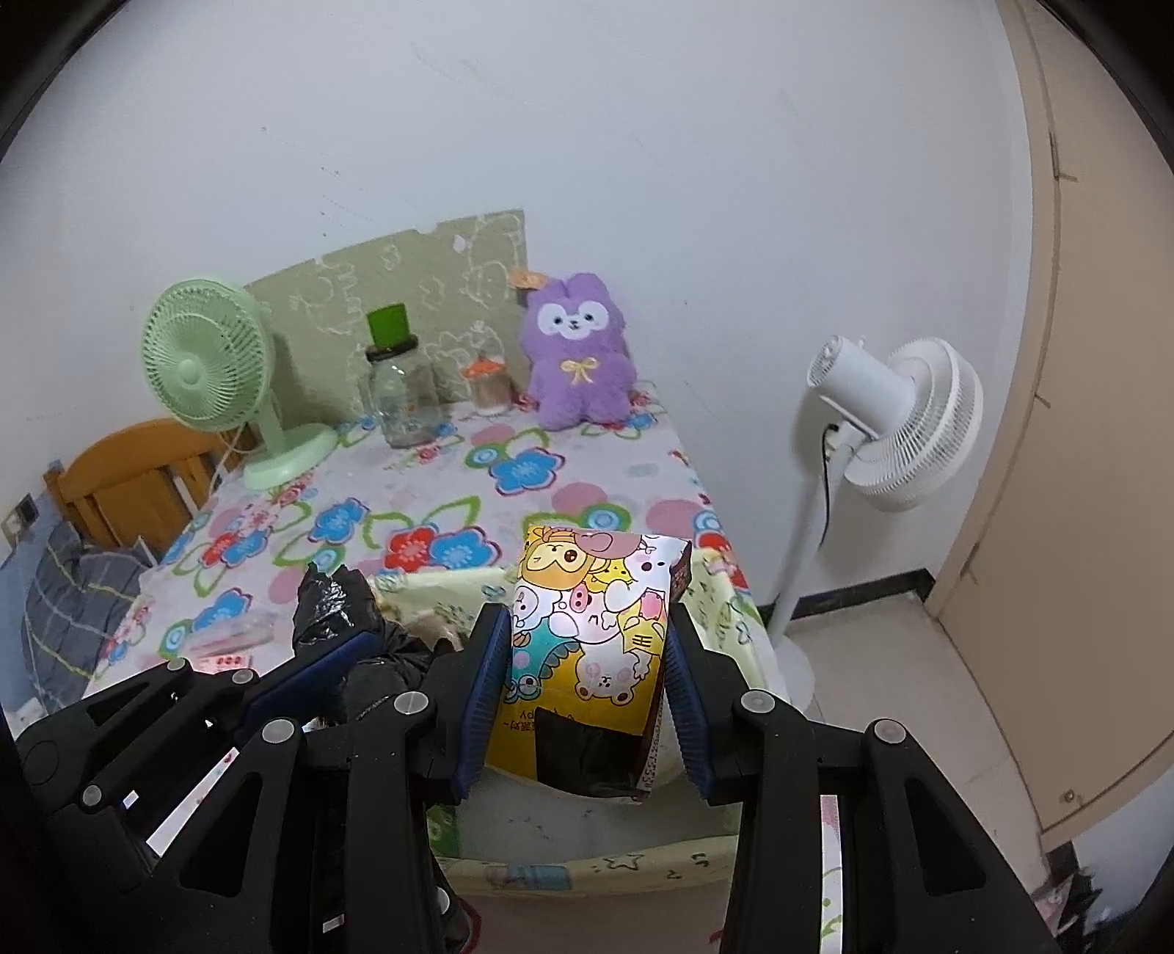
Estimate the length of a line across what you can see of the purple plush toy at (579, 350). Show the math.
Actual size ≈ 12.2 cm
Edges: (531, 359), (624, 342)
Size in pixels = √((624 − 531)² + (359 − 342)²) = 95 px
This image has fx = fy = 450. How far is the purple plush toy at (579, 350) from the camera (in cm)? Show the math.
Distance = focal length × actual size ÷ size in pixels = 450 × 12.2 ÷ 95 = 57.8 cm
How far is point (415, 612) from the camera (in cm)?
23.1
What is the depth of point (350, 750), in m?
0.066
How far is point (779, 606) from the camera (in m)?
0.882
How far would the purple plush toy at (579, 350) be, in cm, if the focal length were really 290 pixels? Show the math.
Distance = focal length × actual size ÷ size in pixels = 290 × 12.2 ÷ 95 = 37.2 cm
